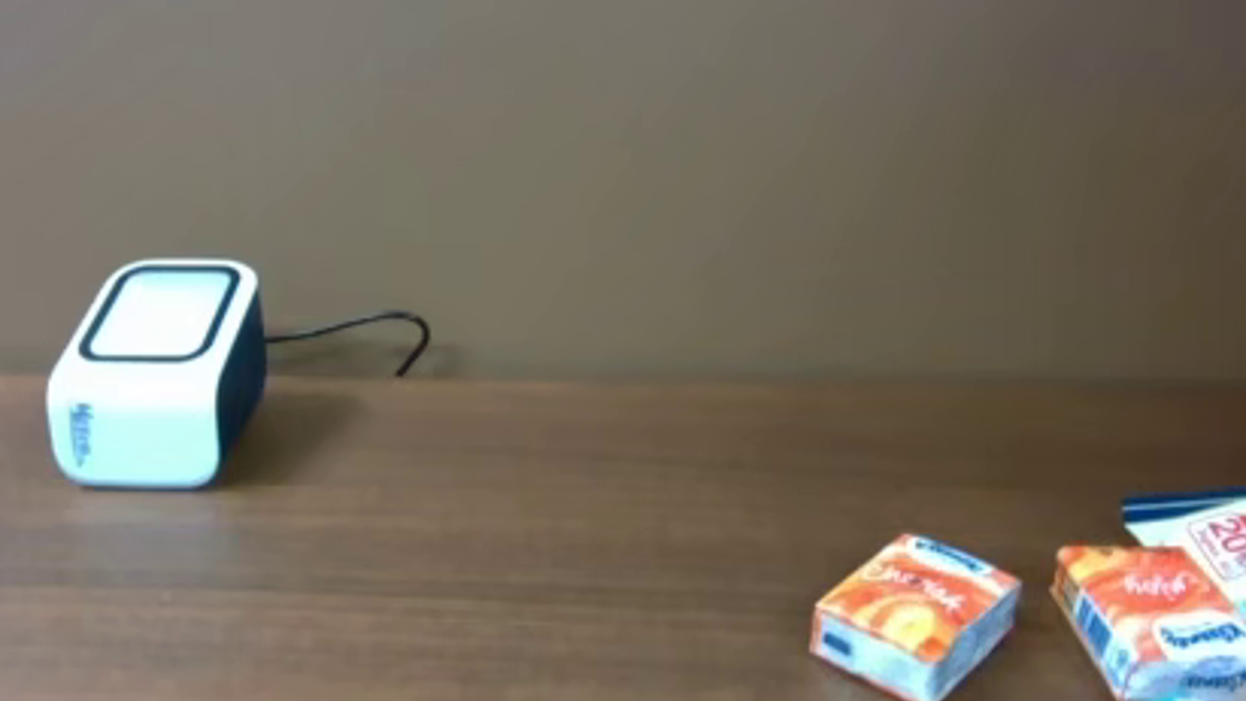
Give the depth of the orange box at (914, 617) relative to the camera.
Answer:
0.37m.
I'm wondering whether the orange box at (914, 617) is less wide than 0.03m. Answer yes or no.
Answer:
No.
